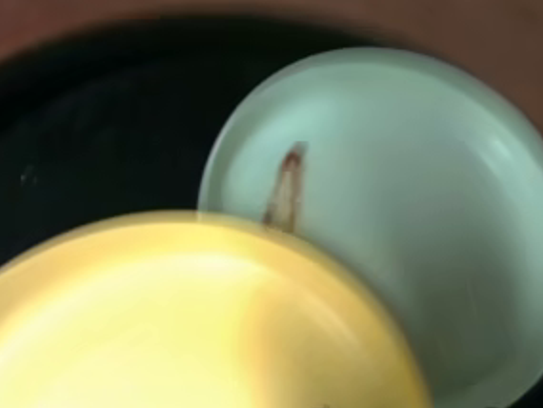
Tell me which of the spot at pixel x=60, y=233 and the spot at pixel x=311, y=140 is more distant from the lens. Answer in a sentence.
The spot at pixel x=311, y=140, it's more distant.
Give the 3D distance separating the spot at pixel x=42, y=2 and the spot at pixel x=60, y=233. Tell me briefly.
Approximately 113 millimeters.
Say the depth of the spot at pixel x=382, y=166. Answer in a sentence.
It's about 308 millimeters away.
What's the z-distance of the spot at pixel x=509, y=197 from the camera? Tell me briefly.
About 314 millimeters from the camera.
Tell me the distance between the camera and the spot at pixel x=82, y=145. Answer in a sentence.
It's about 283 millimeters away.
